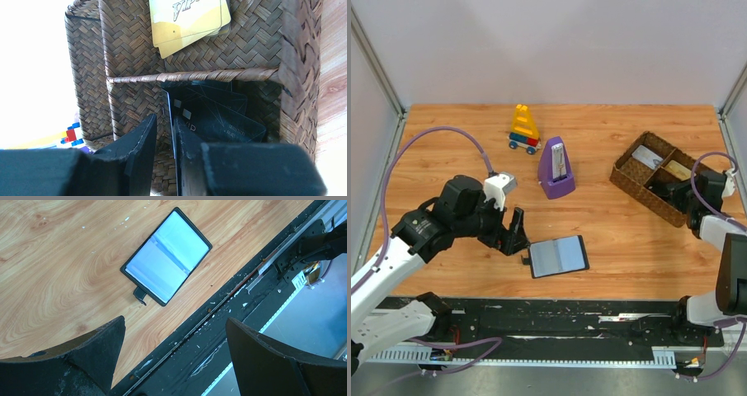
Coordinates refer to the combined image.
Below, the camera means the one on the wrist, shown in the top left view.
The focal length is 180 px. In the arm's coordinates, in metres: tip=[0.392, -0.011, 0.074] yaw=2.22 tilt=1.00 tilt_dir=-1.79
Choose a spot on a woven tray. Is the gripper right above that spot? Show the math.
Woven tray: pixel (197, 75)
Where the gripper would land: (196, 109)
Error right in the image ≈ 0.048 m
Error up in the image ≈ 0.039 m
Image right, in the arm's axes = (cos(yaw), sin(yaw)) = (cos(2.22), sin(2.22)) = (-0.605, 0.797)
Image up, in the arm's axes = (-sin(yaw), cos(yaw)) = (-0.797, -0.605)
Move = error right × image right + error up × image up = 0.048 × (-0.605, 0.797) + 0.039 × (-0.797, -0.605) = (-0.060, 0.015) m
Goal = tip + move = (0.392, -0.011) + (-0.060, 0.015) = (0.332, 0.004) m
Length of the move = √((-0.060)² + 0.015²) = 0.062 m
Lined up (within 0.02 m)? 0.062 ≥ 0.02, so no
